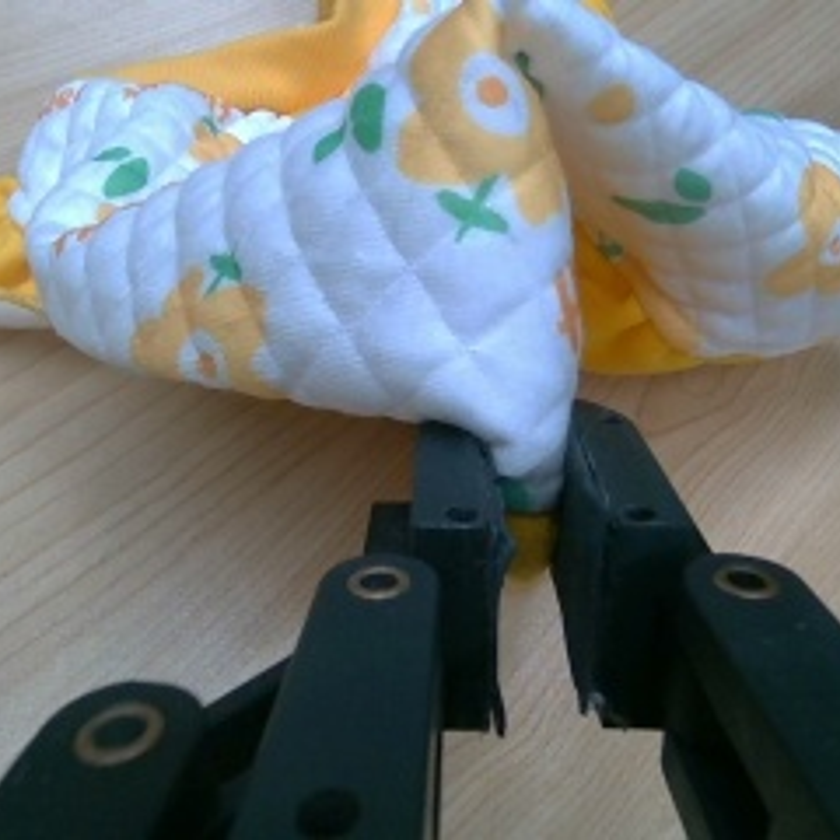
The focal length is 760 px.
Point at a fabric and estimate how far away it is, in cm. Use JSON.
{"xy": [526, 215], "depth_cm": 8.8}
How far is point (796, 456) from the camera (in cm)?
19.6
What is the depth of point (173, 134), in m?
0.175
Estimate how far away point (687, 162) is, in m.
0.095
